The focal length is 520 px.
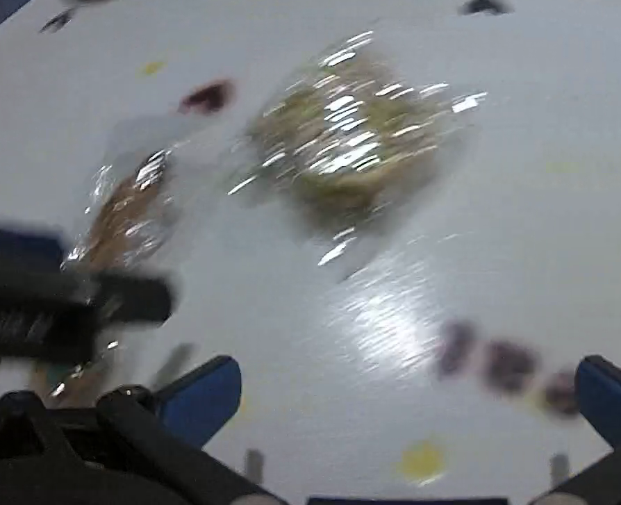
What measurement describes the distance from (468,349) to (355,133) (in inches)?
4.13

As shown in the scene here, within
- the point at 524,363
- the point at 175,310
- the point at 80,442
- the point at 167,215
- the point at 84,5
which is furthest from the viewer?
the point at 84,5

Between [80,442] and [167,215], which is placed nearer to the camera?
[80,442]

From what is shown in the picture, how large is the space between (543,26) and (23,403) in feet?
1.15

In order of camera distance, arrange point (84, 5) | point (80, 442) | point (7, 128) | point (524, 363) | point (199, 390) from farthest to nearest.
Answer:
1. point (84, 5)
2. point (7, 128)
3. point (524, 363)
4. point (199, 390)
5. point (80, 442)

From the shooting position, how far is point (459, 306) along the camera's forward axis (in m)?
0.20

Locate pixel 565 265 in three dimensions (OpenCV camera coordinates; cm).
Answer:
(11.0, 0.6, 20.6)

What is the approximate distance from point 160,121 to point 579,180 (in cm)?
23.4

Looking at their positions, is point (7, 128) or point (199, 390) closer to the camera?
point (199, 390)

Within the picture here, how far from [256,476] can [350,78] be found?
18.3 cm

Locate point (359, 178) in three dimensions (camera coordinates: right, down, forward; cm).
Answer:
(2.0, -3.1, 21.4)

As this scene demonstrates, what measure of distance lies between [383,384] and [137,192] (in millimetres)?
157

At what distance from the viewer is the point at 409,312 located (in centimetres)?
20.7

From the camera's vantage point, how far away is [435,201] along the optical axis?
23.4 cm

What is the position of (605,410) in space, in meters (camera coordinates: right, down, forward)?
(0.066, 0.038, 0.101)

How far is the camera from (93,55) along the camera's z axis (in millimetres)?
343

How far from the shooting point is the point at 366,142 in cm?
22.2

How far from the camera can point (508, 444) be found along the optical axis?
0.17 meters

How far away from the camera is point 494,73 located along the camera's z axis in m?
0.28

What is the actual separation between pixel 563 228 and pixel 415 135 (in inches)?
3.20

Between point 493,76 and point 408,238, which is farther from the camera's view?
point 493,76

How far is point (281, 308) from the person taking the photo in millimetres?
216

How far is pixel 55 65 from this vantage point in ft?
1.13
